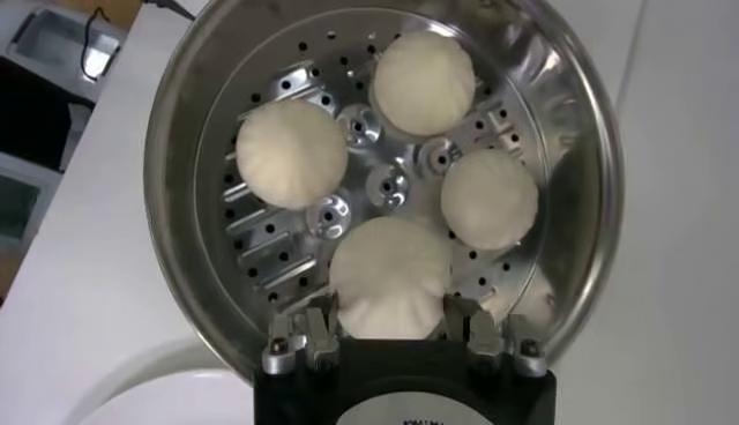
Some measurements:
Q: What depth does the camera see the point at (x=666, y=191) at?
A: Around 20.6 inches
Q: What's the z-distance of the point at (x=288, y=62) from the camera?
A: Around 11.3 inches
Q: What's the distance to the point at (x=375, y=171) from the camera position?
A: Around 11.6 inches
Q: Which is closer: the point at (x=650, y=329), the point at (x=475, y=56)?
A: The point at (x=475, y=56)
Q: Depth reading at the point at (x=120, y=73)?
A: Around 16.0 inches
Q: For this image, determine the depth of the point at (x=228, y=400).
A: Around 14.9 inches
